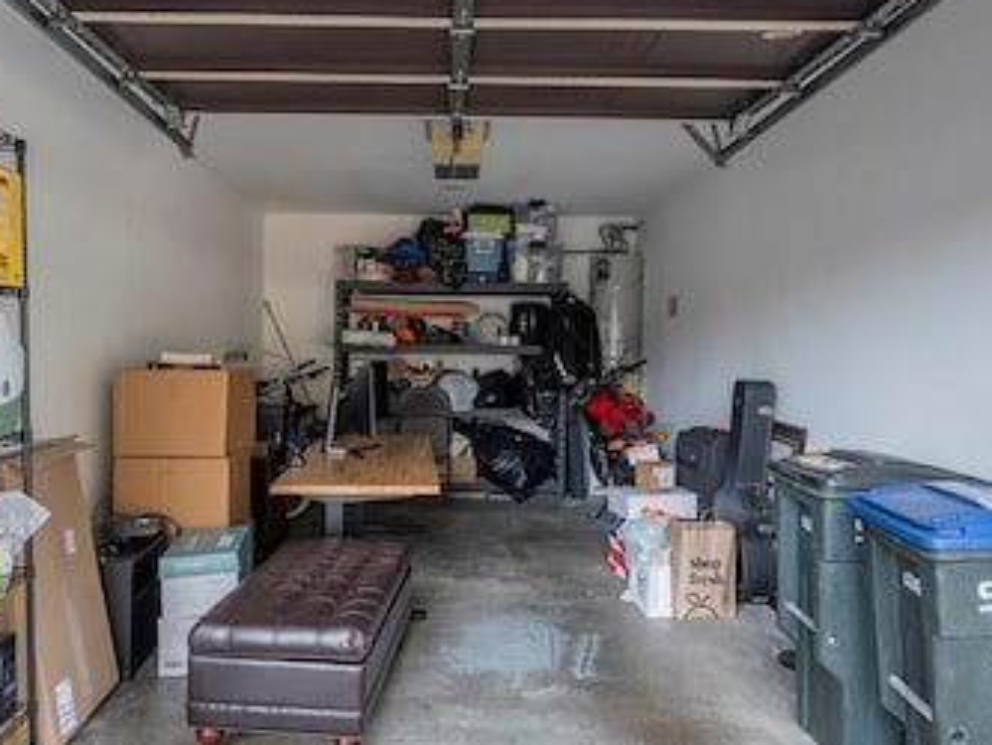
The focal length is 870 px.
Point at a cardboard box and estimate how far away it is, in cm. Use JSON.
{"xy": [61, 603], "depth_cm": 224.4}
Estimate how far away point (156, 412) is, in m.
3.008
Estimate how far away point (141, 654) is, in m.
2.632
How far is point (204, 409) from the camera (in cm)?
301.8
